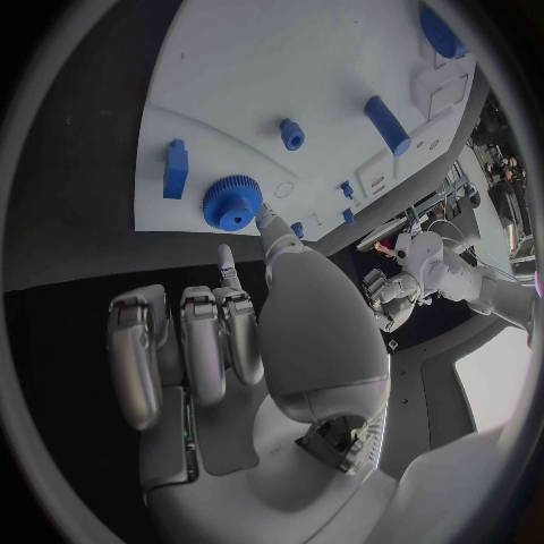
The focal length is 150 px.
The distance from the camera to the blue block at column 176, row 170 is 6.7 cm.
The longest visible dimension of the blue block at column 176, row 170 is 3.0 cm.
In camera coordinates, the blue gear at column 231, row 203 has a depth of 12.6 cm.
